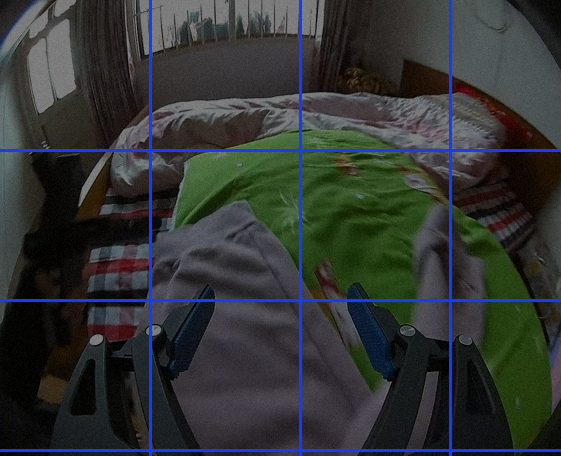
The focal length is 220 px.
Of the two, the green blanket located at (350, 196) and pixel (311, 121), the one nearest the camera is the green blanket located at (350, 196).
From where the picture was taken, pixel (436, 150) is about 645 mm away.
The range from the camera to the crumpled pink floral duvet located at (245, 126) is 584 mm.
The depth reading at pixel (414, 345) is 61 mm.
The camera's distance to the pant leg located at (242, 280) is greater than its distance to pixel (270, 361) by 44 mm.
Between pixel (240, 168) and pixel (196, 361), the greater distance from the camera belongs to pixel (240, 168).
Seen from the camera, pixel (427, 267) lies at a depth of 191 mm.
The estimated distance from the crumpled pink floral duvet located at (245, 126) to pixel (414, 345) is 652 mm.
